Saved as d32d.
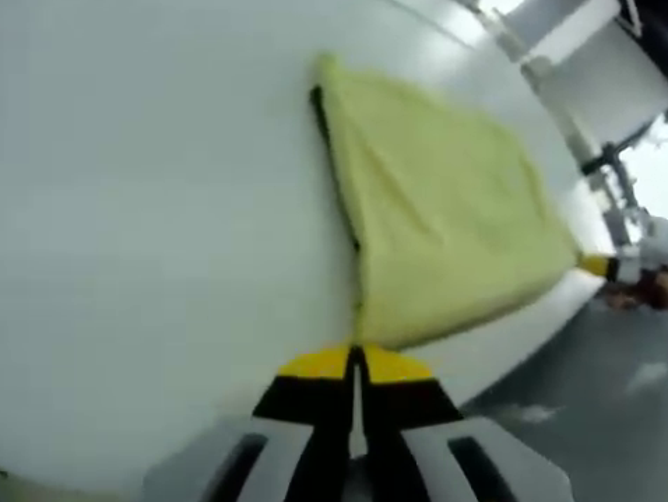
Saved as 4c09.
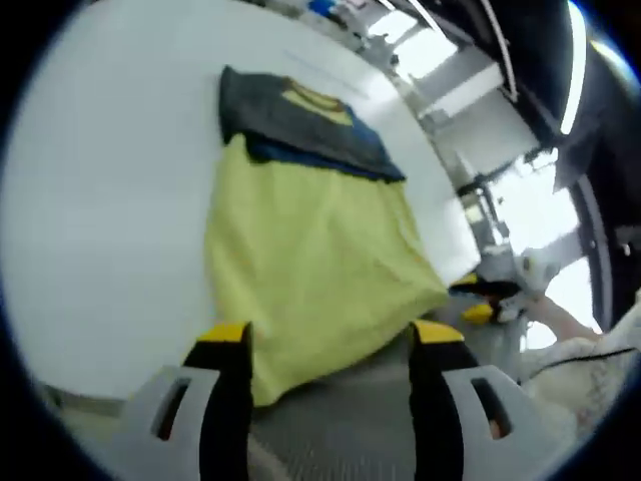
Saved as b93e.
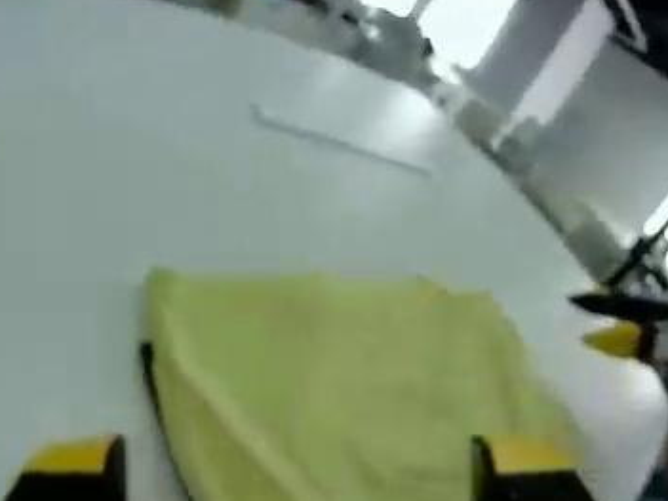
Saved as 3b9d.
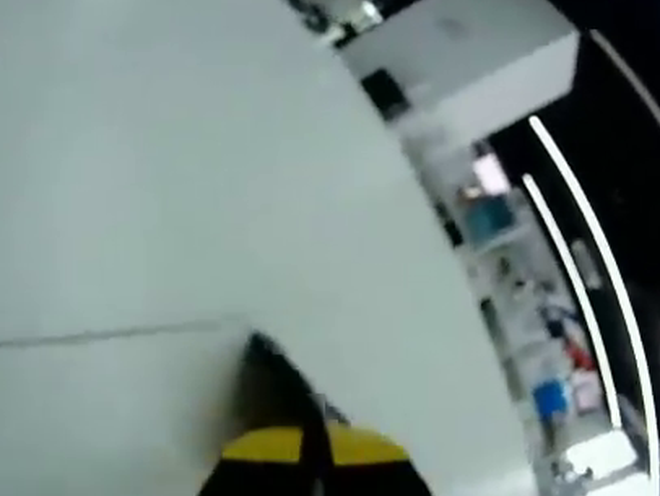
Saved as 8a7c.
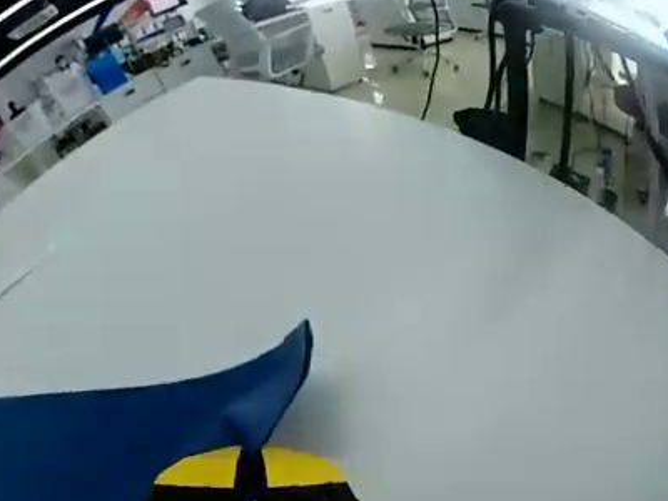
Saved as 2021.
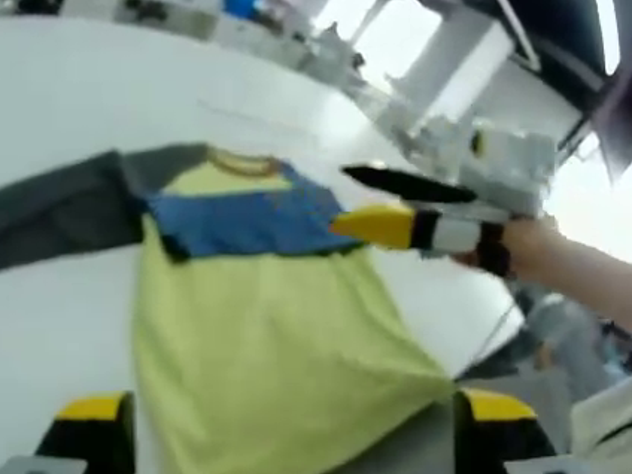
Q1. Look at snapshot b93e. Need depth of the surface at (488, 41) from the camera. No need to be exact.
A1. 4312 millimeters

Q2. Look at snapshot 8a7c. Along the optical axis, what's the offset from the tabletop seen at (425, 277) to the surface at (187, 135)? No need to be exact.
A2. 286 millimeters

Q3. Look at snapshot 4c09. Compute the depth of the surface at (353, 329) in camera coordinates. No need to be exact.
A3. 199 millimeters

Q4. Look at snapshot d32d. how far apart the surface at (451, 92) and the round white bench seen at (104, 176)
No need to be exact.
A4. 377 millimeters

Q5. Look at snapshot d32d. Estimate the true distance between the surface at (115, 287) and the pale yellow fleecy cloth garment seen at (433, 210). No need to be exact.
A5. 186 millimeters

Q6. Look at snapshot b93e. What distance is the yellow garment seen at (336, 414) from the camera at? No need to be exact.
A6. 218 millimeters

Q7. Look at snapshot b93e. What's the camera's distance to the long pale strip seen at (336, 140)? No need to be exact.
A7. 551 millimeters

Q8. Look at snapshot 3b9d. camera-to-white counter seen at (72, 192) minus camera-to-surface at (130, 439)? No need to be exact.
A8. 25 millimeters

